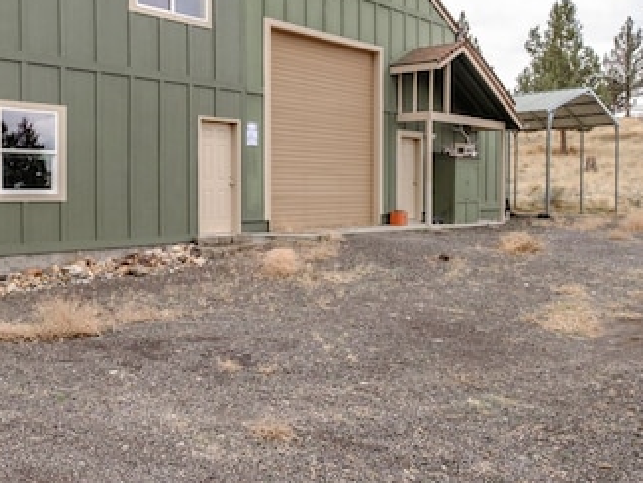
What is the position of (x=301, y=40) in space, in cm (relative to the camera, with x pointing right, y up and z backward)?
(-43, 418, -1321)

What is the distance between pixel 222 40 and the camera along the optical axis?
11.2 m

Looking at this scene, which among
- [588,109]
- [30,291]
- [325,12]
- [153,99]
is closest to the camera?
[30,291]

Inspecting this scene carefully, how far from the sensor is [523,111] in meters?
19.1

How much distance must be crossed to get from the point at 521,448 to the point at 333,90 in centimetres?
1123

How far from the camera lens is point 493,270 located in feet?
32.6

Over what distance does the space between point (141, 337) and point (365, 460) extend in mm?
3066

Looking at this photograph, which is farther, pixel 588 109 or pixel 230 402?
pixel 588 109

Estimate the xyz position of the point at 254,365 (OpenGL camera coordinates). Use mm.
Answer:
(-547, -976, -5116)

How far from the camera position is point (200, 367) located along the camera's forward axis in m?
5.00

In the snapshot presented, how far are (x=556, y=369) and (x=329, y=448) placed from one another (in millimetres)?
2509

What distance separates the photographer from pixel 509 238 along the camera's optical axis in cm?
1218

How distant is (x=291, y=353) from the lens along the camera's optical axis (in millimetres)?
5491

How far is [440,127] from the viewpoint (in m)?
16.9

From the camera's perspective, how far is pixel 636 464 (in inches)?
145

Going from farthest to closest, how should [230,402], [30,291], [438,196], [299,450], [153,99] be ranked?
[438,196]
[153,99]
[30,291]
[230,402]
[299,450]

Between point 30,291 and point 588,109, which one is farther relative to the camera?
point 588,109

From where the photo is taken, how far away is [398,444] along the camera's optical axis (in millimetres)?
3711

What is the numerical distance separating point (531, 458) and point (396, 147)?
40.9 ft

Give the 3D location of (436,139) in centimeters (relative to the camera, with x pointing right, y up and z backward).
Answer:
(278, 258, -1671)

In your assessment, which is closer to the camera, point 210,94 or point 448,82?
point 210,94

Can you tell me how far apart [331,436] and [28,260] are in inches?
248

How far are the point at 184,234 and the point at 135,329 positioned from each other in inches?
185
